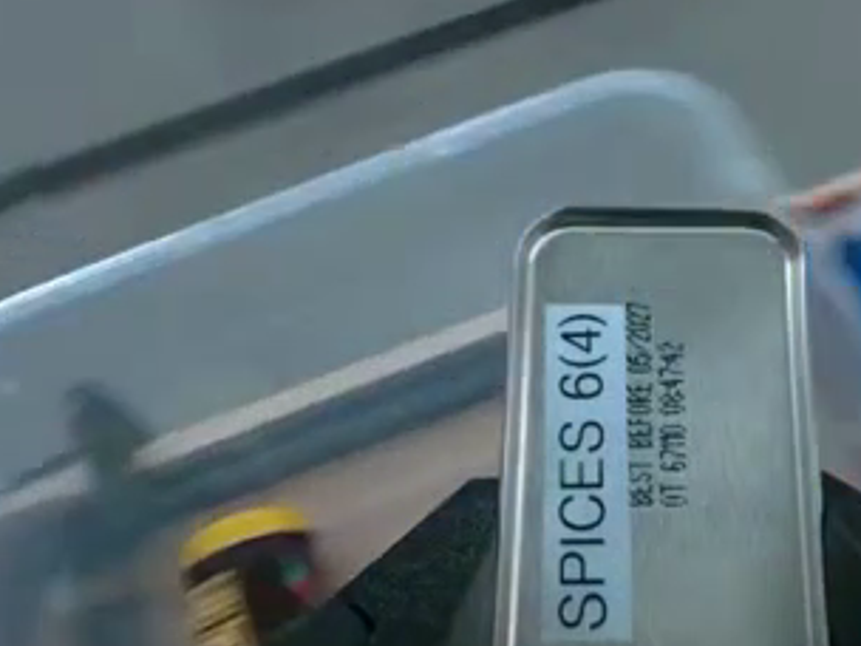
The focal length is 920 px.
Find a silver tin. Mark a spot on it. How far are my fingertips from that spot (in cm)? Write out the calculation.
Where the fingertips would meet: at (634, 512), depth ≈ 11.0 cm
Silver tin: at (664, 644), depth ≈ 8.6 cm
Ahead = object depth - fingertip depth = 8.6 - 11.0 = -2.4 cm
Right of the fingertips ≈ 0.1 cm
Down from the fingertips ≈ 0.8 cm
Distance = √(ahead² + right² + down²) = √((-2.4)² + 0.1² + 0.8²) = 2.5 cm
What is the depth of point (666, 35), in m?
1.629
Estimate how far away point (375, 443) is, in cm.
40.6
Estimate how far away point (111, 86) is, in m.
1.732
